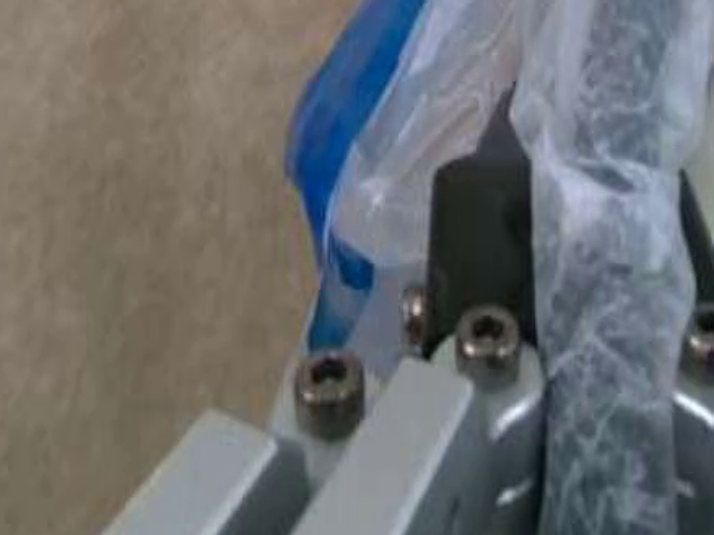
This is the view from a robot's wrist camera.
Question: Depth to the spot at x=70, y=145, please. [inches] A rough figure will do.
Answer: 18

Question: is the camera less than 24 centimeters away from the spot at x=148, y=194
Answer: No.

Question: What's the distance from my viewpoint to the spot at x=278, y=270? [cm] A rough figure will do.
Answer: 44

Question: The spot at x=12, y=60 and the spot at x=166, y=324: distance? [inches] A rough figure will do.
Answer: 6

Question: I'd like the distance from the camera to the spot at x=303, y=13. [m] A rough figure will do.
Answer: 0.49

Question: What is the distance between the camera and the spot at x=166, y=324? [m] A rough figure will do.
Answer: 0.43

